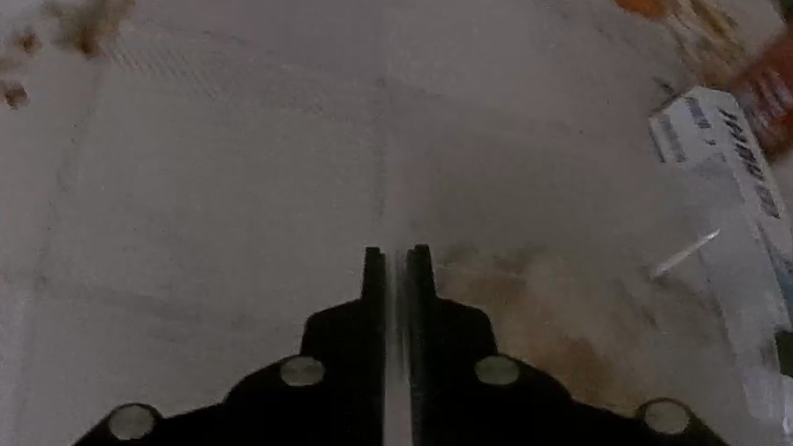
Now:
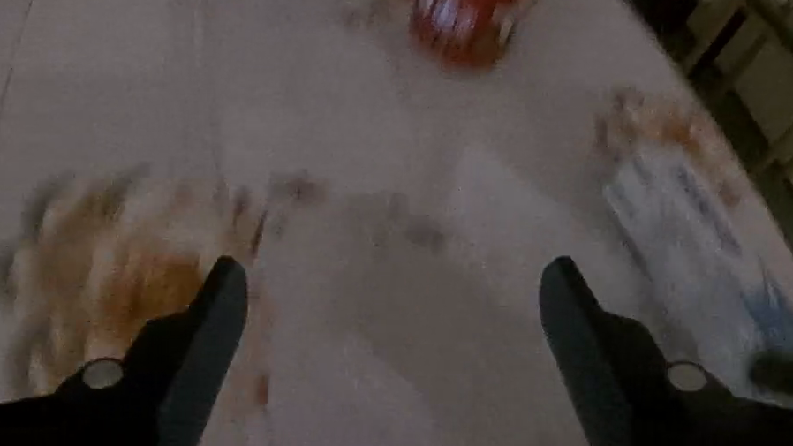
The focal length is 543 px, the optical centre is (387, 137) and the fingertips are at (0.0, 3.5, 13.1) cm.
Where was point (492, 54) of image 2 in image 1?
[783, 159]
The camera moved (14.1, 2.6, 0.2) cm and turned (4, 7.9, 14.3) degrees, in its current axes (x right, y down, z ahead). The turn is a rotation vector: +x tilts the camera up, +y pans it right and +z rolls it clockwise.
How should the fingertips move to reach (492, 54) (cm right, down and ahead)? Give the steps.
In image 1: (783, 159)
Lens distortion: too large to triangulate
Depth by eye: about 30.0 cm
Right of the camera: about 5.9 cm
Down from the camera: about -4.7 cm
Offset = (right, down, depth) - fingertips = (5.9, -4.7, 30.0) - (0.0, 3.5, 13.1) = (5.9, -8.2, 16.9) cm
Between the fingers? no
